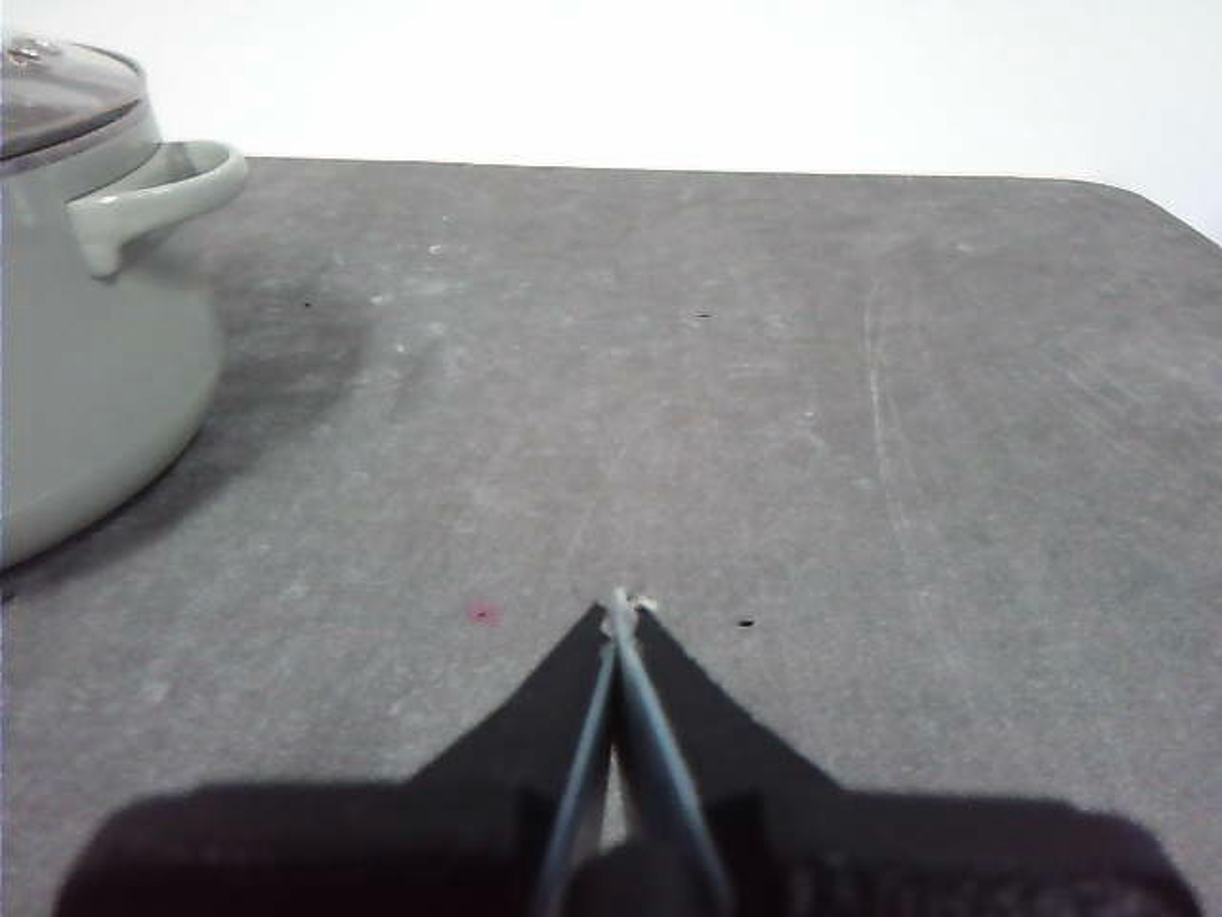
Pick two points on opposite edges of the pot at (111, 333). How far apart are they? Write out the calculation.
Physical span ~ 16.6 cm
Edge pixels: (123, 58), (123, 499)
Apparent span = 499 - 58 = 441 px
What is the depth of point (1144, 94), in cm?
66.2
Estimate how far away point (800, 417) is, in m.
0.405
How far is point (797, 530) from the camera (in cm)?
33.5
